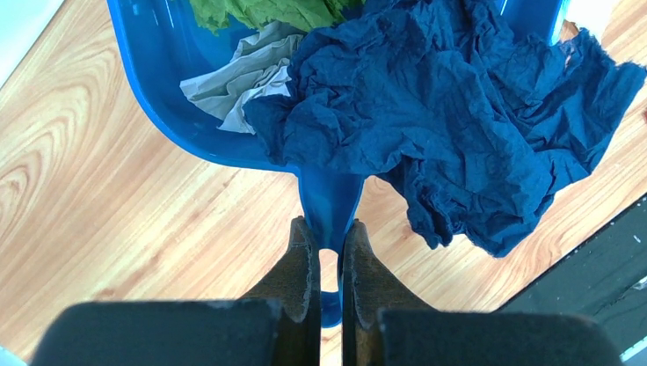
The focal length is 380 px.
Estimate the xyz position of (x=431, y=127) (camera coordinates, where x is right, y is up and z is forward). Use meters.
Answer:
(0.029, 0.015, 0.100)

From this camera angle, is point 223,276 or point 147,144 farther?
point 223,276

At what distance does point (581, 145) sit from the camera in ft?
0.315

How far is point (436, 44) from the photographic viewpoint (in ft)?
0.317

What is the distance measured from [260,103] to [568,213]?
308 mm

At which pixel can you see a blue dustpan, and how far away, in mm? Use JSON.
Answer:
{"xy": [169, 65], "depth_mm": 118}

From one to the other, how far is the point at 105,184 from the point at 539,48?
1.048ft

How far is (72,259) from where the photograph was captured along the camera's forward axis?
33.1 centimetres

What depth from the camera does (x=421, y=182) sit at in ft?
0.343

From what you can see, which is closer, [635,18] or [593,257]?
[635,18]

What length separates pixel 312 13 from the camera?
0.117 m

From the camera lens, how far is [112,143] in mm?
304

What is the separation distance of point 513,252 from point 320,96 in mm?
290

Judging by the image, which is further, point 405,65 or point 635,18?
point 635,18

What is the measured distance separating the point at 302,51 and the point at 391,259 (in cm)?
25.1

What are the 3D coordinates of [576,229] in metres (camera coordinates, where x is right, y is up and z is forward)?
(0.219, -0.040, 0.318)

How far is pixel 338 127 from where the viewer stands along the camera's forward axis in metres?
0.102

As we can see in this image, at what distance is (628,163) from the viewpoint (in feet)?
0.992
